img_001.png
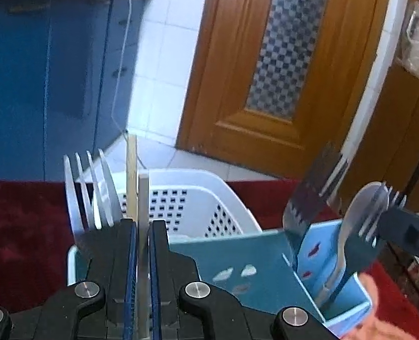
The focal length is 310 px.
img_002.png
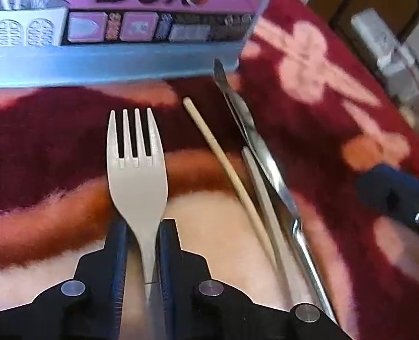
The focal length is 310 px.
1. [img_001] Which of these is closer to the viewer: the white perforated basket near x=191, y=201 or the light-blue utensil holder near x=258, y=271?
The light-blue utensil holder.
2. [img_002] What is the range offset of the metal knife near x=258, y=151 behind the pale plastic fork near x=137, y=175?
About 1.5 in.
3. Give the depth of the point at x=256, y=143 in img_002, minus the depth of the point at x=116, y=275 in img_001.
3.5 in.
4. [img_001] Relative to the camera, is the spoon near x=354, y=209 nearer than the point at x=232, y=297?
No.
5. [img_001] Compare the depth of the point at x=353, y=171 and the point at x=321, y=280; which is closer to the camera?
The point at x=321, y=280.
